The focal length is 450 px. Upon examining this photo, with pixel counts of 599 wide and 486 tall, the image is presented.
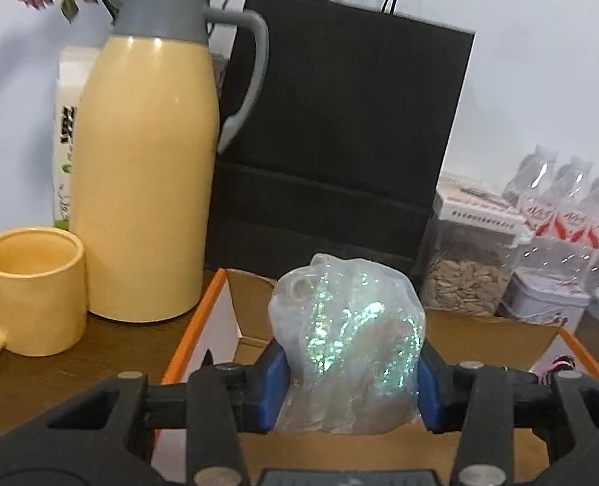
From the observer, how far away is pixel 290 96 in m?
0.472

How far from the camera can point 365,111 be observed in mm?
465

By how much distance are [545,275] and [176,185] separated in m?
0.473

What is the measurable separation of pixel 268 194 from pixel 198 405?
0.428 m

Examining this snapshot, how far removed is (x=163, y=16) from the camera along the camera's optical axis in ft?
1.074

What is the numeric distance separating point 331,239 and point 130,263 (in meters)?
0.231

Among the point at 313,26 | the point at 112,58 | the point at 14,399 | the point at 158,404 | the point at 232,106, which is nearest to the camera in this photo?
the point at 158,404

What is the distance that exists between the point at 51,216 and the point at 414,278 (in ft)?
1.854

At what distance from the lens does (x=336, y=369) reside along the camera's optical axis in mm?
123

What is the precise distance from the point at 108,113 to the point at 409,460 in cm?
35.5

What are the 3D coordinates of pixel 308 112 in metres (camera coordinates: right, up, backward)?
(0.008, 0.140, -0.475)

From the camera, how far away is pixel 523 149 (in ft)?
1.853

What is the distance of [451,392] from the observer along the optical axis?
0.102 metres

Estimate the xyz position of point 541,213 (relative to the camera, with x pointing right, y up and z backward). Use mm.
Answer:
(323, 40, -545)

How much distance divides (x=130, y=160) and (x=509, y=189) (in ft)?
1.590

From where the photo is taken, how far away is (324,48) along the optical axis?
17.77 inches

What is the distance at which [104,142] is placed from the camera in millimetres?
340

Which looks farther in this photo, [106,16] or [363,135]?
[106,16]

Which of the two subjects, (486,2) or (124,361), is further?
(486,2)

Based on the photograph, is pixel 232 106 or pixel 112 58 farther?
pixel 232 106

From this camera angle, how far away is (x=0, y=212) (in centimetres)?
66.6

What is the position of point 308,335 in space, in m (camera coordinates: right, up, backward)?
(0.002, -0.026, -0.126)

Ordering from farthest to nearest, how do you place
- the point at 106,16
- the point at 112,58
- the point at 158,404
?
1. the point at 106,16
2. the point at 112,58
3. the point at 158,404
